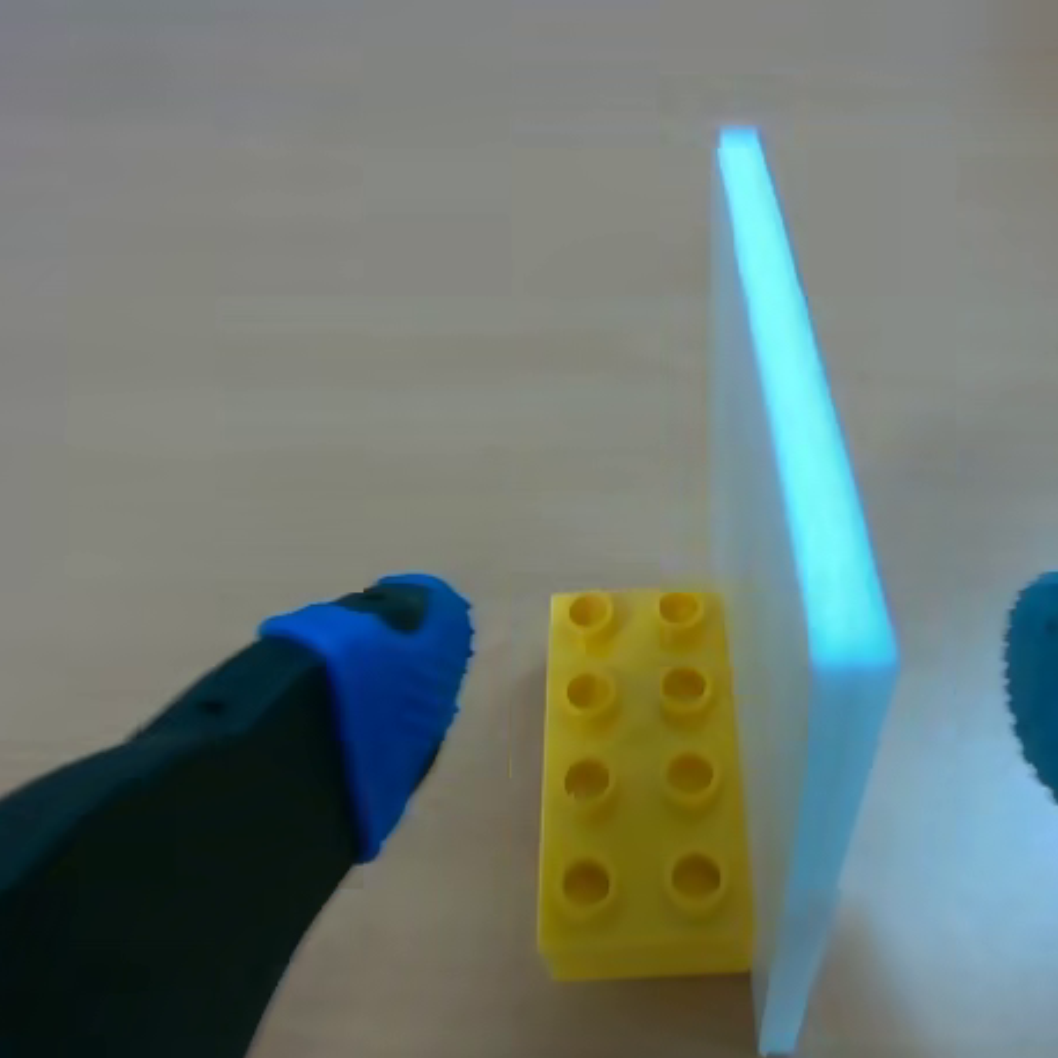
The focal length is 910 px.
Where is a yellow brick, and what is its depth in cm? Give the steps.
Location: (642, 776)
Opposite edges: (644, 589), (644, 975)
Apparent span = 975 − 589 = 386 px
Physical span ≈ 6.5 cm
Distance from the camera = focal length × physical span / apparent span = 910 × 6.5 / 386 = 15.3 cm
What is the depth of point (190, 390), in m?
0.236
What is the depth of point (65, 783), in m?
0.069
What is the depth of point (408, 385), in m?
0.236
